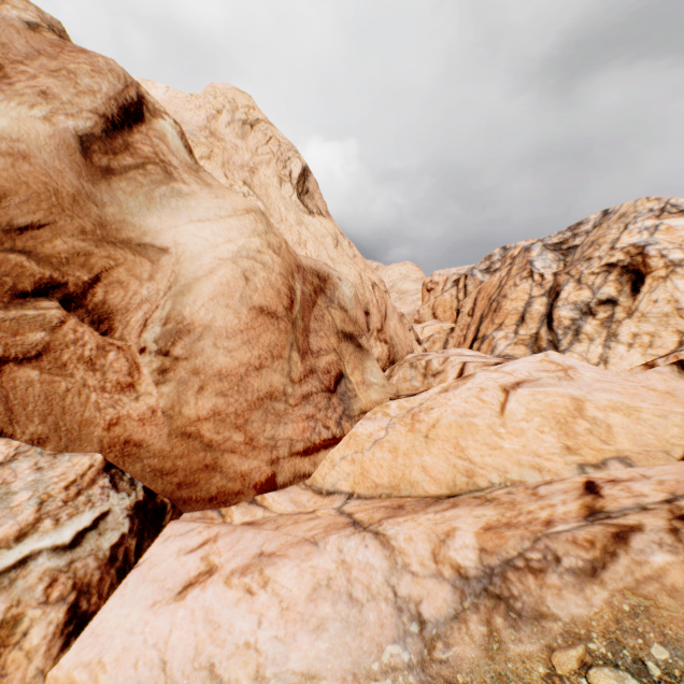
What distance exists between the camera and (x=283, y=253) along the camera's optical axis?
8718 millimetres

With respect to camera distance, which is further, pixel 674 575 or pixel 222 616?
pixel 222 616

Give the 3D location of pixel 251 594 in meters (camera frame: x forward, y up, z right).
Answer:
(5.18, -3.80, -1.37)

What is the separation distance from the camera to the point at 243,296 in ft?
24.8

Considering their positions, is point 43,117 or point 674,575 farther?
point 43,117

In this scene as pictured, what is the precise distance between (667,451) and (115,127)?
1276 cm

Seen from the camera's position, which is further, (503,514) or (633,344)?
(633,344)

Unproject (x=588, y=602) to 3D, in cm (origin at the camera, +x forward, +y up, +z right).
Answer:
(350, -265, 251)

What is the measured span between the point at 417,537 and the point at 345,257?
13542mm

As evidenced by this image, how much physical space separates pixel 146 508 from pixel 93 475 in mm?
1222

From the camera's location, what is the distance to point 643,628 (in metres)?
3.30

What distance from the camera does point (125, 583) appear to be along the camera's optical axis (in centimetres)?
564

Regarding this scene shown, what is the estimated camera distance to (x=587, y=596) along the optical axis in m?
3.52

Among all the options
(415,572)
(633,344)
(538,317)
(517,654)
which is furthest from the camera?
(538,317)

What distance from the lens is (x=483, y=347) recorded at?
22.4 m

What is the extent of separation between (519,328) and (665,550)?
61.8 feet

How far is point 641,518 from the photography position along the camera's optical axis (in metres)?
3.83

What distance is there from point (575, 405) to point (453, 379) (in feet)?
11.9

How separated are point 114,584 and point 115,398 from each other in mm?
3017

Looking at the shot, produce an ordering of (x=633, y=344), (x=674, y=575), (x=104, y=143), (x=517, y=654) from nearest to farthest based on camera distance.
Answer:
(x=674, y=575) → (x=517, y=654) → (x=104, y=143) → (x=633, y=344)

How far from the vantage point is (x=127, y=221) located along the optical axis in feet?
24.5

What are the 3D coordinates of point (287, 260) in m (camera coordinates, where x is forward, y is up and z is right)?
(8.87, 2.10, -1.40)

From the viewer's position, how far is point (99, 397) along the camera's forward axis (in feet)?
20.5
